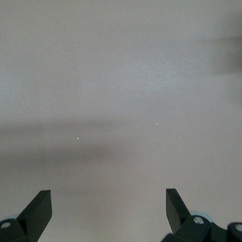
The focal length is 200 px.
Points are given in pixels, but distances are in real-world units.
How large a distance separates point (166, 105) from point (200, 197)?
32.3cm

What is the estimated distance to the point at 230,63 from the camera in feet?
1.859

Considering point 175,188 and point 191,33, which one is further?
point 175,188

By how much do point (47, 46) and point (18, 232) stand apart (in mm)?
571

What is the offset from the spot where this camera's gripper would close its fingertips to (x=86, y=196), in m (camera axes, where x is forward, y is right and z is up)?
(0.470, -0.101, -0.187)

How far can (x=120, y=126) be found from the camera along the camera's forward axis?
0.600 meters

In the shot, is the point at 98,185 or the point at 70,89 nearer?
the point at 70,89

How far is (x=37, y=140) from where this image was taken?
24.09 inches

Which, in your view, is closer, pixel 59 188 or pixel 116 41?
pixel 116 41

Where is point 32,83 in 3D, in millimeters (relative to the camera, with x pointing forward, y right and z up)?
(588, -266, 113)

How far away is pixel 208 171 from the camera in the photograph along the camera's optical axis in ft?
2.010

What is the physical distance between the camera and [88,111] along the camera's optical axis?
595 mm

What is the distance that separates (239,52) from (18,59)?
25.52 inches

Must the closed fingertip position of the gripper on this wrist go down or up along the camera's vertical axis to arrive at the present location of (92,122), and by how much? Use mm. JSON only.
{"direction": "up", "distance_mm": 55}

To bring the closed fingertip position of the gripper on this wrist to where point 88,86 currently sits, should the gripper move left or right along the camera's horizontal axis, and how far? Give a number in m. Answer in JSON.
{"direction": "left", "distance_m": 0.087}

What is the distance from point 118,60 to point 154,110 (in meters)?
0.182

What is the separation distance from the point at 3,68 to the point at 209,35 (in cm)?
61.5

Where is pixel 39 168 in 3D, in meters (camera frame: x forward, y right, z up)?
(0.624, -0.261, -0.152)

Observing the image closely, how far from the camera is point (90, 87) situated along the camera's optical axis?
1.922ft

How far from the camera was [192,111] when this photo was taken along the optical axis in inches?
23.15

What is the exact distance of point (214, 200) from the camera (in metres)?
0.626

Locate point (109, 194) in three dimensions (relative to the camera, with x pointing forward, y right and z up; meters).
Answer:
(0.631, -0.037, -0.238)

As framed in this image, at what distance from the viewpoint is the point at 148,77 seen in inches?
22.74

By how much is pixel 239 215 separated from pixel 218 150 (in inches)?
9.32

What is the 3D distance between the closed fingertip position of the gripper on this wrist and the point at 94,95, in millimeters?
452
